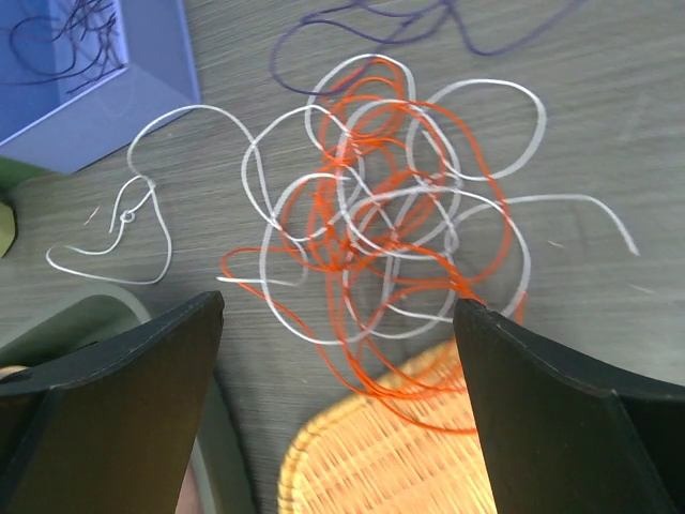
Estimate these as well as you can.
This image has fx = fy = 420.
1. Need depth of the spot at pixel (120, 178) from the camera. (in mm) Tell me briefly.
The distance between the lens and the spot at pixel (120, 178) is 382 millimetres.
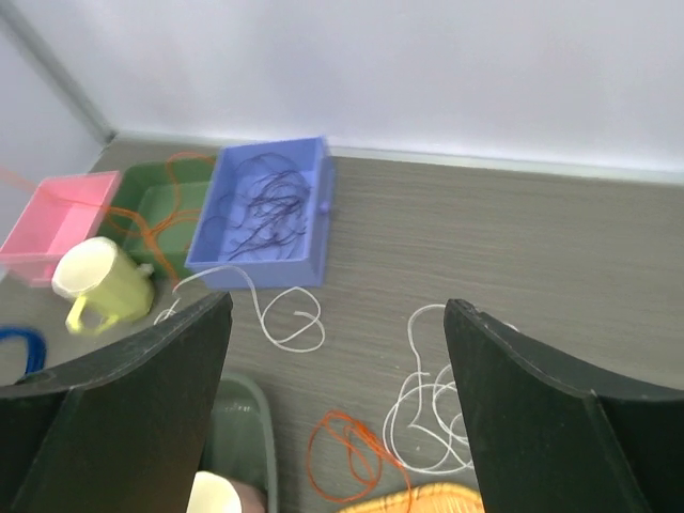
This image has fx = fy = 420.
2. Need depth of the spot at pixel (252, 195) from the camera. (in mm) Tell me briefly.
The distance between the lens and the spot at pixel (252, 195) is 688 millimetres.
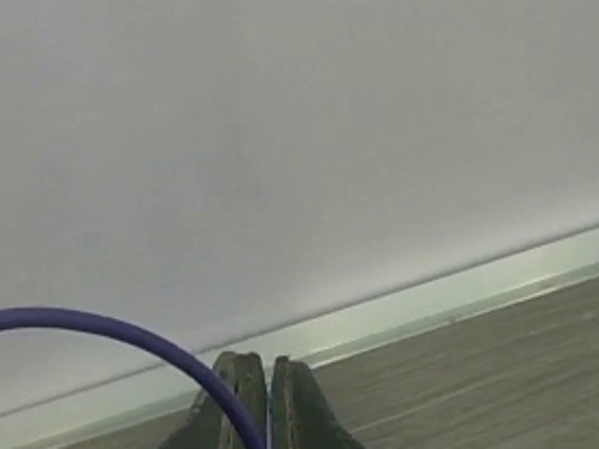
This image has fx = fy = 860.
3. Need depth of the spot at pixel (519, 387) from the camera. (in mm) Tell me briefly.
The distance between the lens and the spot at pixel (519, 387) is 441 millimetres.
